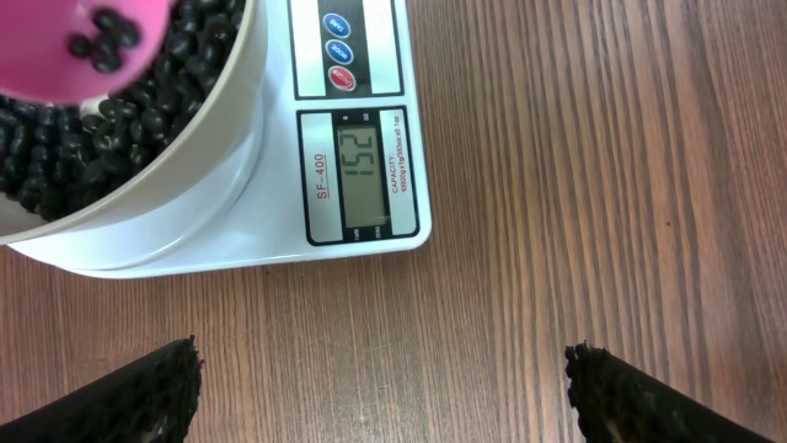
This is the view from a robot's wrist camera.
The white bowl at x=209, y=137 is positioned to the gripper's left.
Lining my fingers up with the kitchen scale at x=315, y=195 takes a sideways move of 3.9 centimetres to the left.
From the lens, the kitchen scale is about 19.6 centimetres away.
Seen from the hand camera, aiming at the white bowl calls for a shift up.
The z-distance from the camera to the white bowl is 12.4 centimetres.
